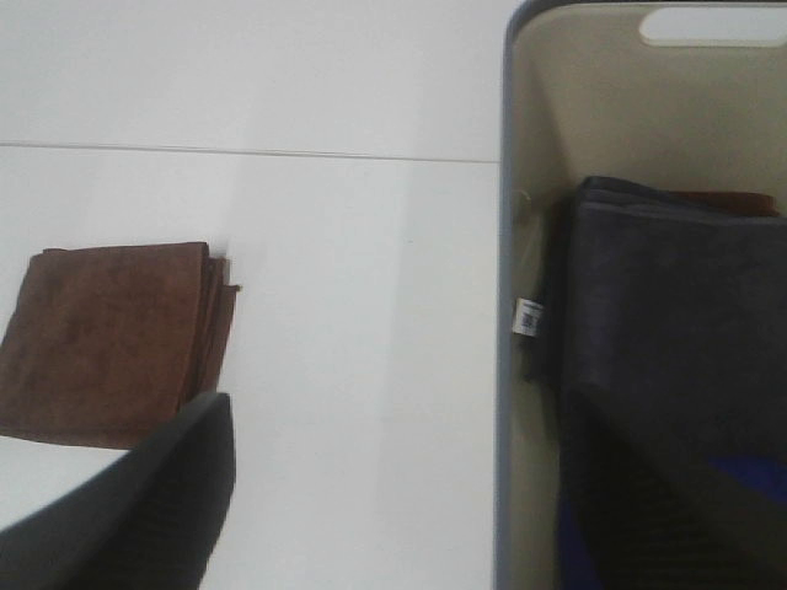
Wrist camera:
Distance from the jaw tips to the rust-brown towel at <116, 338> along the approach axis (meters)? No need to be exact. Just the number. 0.34
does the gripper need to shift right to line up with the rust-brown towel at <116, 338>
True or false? False
